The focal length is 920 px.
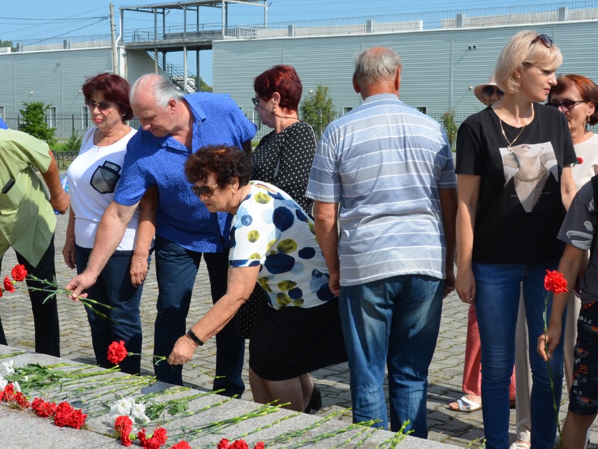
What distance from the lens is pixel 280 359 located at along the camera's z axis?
14.0 ft

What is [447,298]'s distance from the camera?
9.20 m

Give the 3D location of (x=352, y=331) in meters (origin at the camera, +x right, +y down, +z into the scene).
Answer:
(0.23, 0.45, 3.89)

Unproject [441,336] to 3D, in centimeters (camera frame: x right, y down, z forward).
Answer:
(112, 88, 731)

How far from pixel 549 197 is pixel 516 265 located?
32cm

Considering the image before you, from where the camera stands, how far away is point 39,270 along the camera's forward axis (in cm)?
554

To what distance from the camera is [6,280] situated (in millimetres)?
4429

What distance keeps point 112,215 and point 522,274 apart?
2.11 m

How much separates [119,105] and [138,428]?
2211 mm

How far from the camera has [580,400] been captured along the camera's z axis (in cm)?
372

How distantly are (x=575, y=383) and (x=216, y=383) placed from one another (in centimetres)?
230

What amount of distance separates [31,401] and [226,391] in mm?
1391

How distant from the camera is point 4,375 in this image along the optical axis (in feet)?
13.9

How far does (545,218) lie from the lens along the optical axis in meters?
3.89

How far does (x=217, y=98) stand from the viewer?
197 inches

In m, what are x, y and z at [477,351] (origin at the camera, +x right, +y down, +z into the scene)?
(1.01, 0.71, 5.23)

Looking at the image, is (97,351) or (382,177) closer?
(382,177)

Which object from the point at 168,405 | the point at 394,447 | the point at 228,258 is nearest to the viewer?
the point at 394,447

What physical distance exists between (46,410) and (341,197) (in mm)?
1517

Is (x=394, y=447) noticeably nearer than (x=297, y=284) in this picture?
Yes

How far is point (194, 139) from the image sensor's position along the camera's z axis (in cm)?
482

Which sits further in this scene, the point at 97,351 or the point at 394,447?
the point at 97,351

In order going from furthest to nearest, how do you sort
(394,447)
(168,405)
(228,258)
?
(228,258), (168,405), (394,447)
